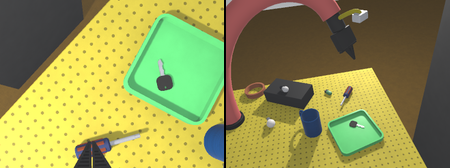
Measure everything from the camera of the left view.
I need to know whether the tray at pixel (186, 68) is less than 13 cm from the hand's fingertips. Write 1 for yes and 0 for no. 0
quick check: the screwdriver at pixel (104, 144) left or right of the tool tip Right
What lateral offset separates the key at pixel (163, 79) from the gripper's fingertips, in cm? Right by 13.4 cm
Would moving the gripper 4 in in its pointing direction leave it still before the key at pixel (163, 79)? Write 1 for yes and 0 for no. 1
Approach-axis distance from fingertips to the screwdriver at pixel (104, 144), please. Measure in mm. 130 mm
